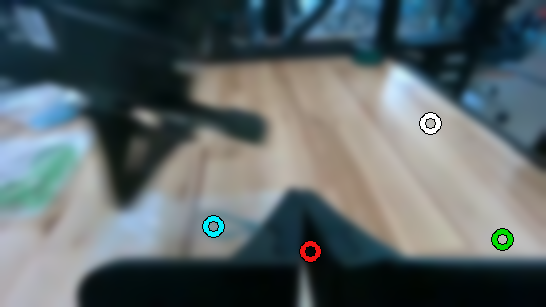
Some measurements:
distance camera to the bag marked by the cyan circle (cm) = 24.7
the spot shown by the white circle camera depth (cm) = 37.4
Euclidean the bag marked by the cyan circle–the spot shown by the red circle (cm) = 18.3
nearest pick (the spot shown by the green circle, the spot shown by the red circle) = spot shown by the red circle
